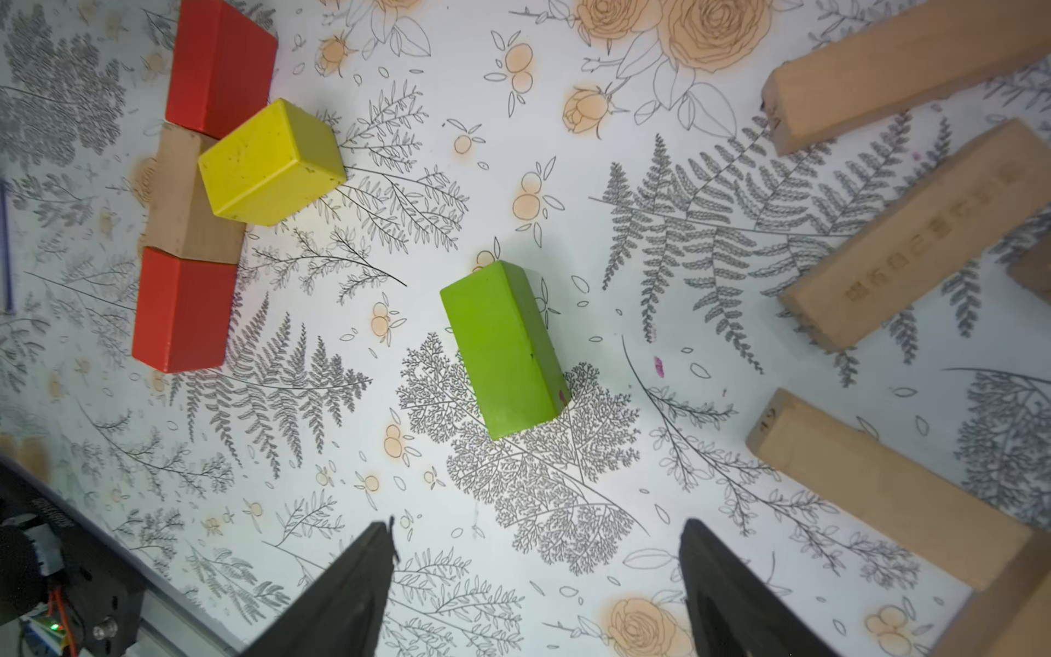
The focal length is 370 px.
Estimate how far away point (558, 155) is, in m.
0.163
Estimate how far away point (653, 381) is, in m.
0.156
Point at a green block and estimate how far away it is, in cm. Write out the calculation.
Pixel: (504, 346)
Opposite edges: (476, 271), (534, 426)
Size in the image = sqrt((534 - 476)^2 + (426 - 271)^2) = 165 px
Real size ≈ 6.1 cm
Distance from the camera = focal length * real size / size in the image = 370 * 6.1 / 165 = 13.7 cm
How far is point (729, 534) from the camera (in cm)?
15.0
